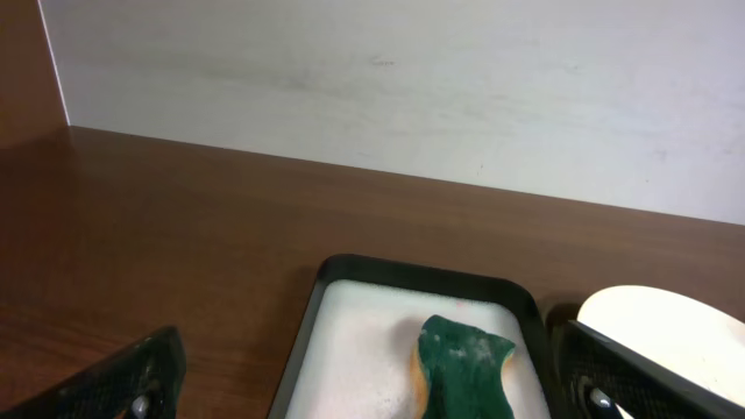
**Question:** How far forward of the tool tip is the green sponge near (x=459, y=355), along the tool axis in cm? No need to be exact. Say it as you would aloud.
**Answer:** twelve centimetres

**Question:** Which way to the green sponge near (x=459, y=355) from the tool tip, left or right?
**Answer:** right

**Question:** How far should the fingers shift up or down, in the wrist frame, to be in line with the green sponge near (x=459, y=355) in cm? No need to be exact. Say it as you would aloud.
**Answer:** down by fourteen centimetres

